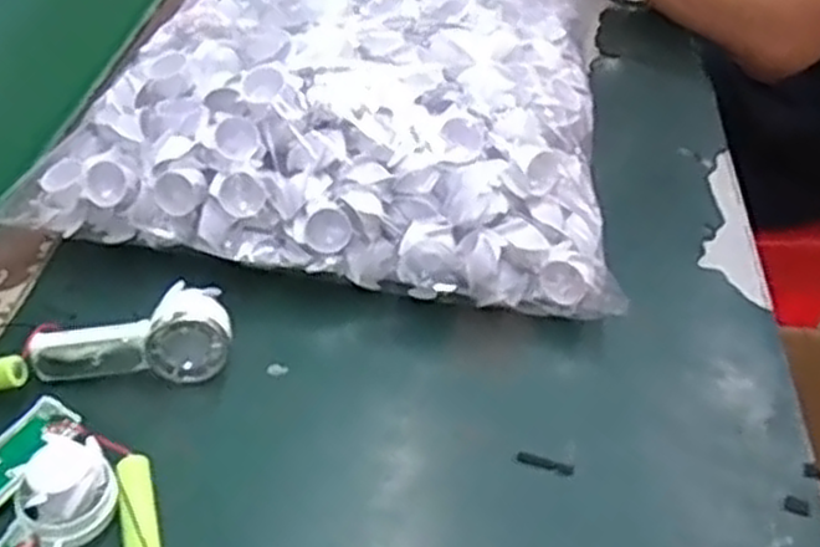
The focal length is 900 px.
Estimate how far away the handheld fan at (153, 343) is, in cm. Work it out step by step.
Edges: (40, 380), (228, 313)
Actual size ≈ 9.9 cm
Size in pixels = √((228 - 40)² + (380 - 313)²) = 200 px
Distance = focal length × actual size / size in pixels = 900 × 9.9 / 200 = 44.5 cm
